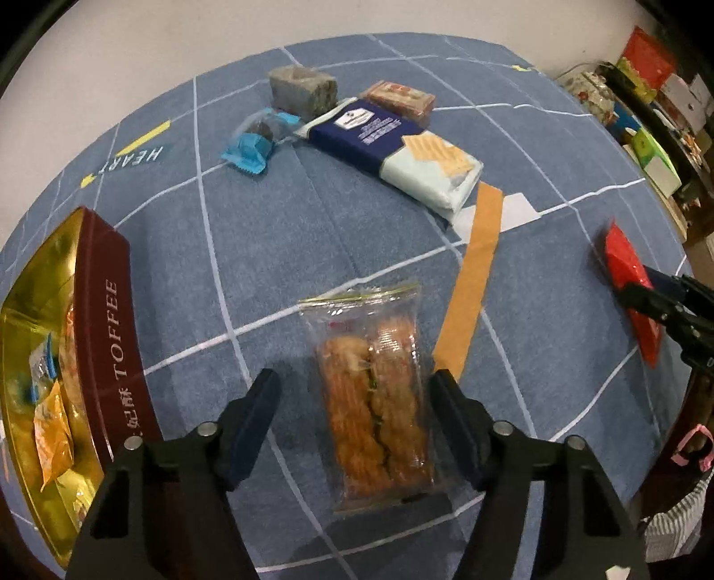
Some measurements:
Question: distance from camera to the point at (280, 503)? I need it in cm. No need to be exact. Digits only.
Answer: 10

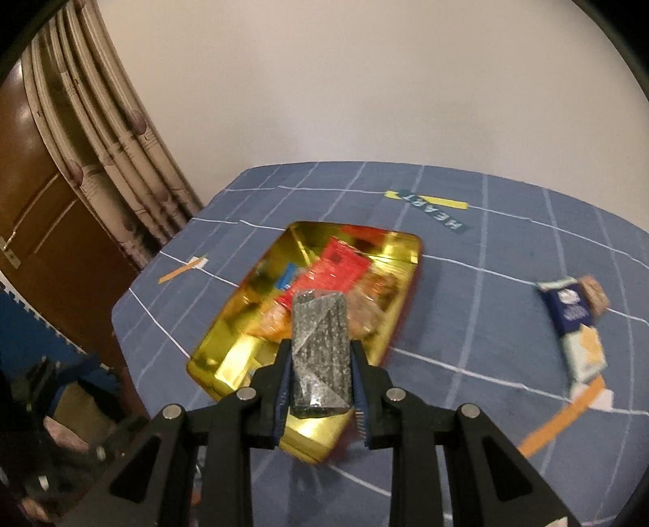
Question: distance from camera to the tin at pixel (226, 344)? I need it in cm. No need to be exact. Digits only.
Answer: 27

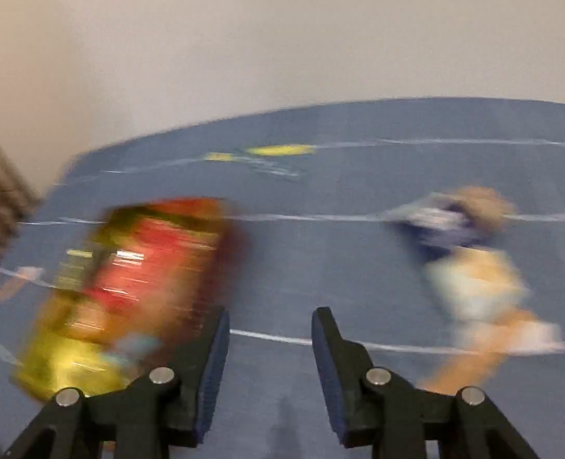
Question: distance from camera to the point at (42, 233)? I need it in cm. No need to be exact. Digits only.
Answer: 48

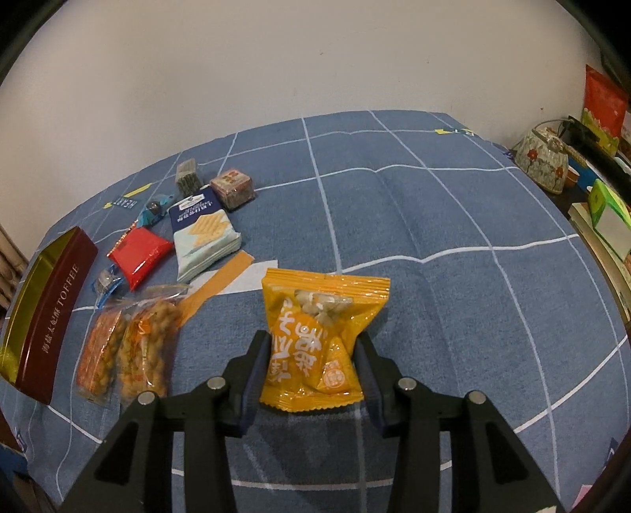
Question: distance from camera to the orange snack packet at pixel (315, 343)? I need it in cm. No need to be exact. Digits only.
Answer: 11

